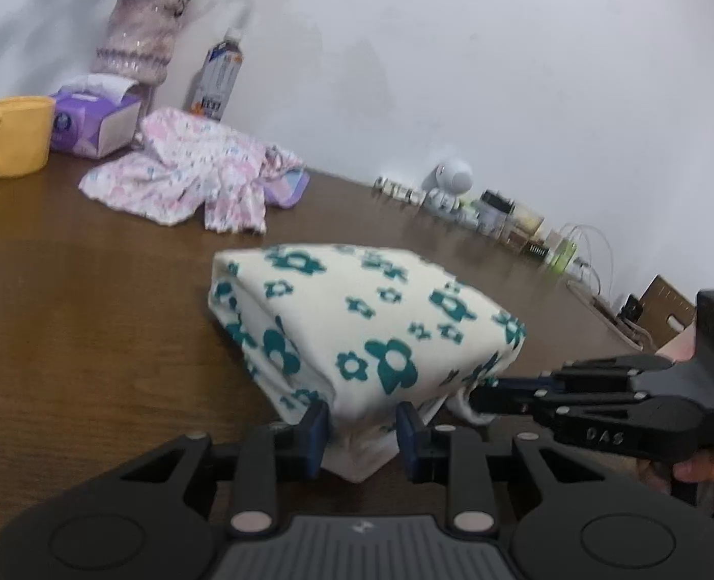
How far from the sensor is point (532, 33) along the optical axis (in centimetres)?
68.7

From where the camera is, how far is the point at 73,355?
0.493ft

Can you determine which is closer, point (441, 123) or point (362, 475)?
point (362, 475)

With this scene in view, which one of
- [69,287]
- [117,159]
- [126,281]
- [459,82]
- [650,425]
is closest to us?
[650,425]

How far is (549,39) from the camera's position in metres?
0.704

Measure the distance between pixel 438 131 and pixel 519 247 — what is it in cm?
33.8

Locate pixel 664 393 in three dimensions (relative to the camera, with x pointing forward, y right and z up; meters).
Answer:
(0.161, 0.181, -0.056)

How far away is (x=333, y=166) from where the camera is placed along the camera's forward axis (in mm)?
756

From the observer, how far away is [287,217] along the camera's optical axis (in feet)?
1.397

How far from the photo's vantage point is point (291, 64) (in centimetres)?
61.2

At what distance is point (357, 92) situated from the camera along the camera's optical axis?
683mm

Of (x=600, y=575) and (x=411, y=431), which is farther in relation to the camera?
(x=411, y=431)

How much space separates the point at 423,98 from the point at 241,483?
817 millimetres

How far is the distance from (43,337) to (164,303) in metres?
0.082

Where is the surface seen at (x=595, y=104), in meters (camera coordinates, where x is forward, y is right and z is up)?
(0.845, 0.686, 0.563)

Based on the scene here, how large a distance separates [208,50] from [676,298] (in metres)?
1.709

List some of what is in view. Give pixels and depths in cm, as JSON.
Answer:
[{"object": "white wall", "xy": [465, 66], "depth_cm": 70.7}]

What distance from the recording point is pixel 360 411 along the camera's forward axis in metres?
0.138
